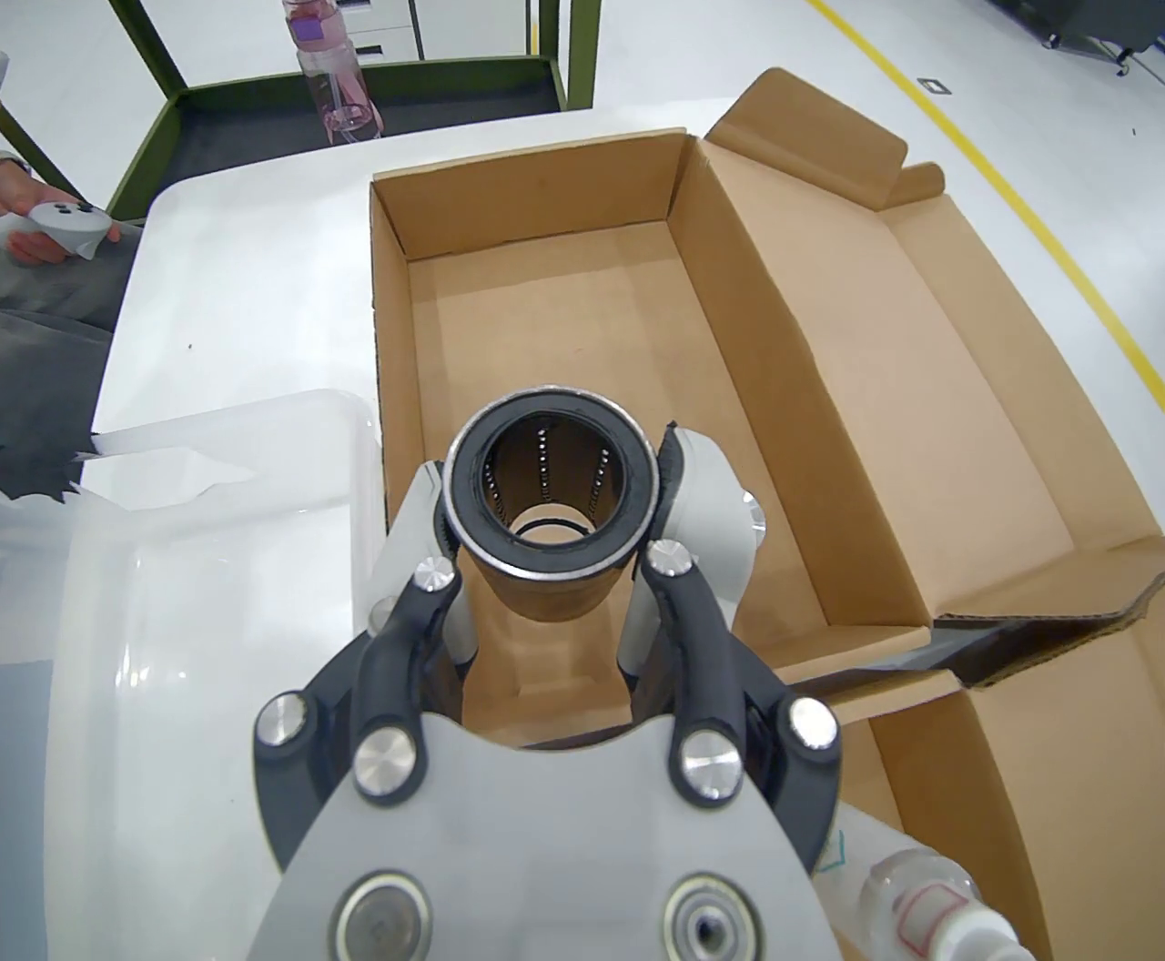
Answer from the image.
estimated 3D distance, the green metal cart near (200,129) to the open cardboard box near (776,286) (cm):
99
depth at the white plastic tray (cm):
25
